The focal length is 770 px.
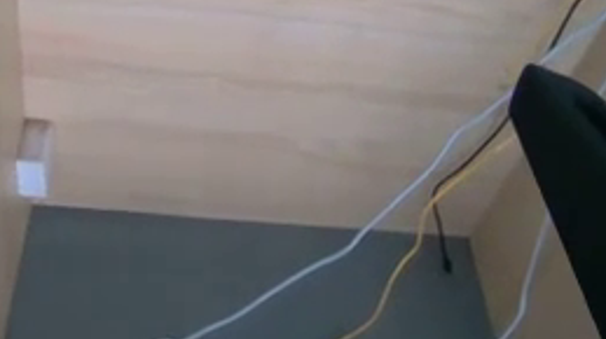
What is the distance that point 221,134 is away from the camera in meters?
1.133

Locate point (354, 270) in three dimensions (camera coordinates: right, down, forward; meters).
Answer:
(0.074, 0.156, 1.270)

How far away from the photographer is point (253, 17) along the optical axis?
97.7cm

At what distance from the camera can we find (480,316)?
127.2 centimetres

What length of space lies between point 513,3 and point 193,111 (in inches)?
16.92

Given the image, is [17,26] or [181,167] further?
[181,167]

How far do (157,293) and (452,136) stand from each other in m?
0.482

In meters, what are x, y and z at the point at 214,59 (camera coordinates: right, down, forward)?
(-0.117, -0.142, 1.022)

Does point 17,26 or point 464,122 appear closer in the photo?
point 17,26

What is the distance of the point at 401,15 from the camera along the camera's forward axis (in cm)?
100.0

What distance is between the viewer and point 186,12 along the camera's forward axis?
0.958 meters

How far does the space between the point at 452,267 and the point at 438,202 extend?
11.3cm

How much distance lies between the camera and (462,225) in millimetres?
1319

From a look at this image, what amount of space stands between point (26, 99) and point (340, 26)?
1.418 feet

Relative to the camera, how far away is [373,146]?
3.878ft

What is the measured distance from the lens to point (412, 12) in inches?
39.34

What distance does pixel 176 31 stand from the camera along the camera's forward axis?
0.980m

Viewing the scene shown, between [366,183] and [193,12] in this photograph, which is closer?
[193,12]

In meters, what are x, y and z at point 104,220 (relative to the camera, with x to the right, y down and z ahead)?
(-0.312, 0.083, 1.213)

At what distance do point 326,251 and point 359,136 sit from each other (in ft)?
0.709

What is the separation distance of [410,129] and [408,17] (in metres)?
0.206
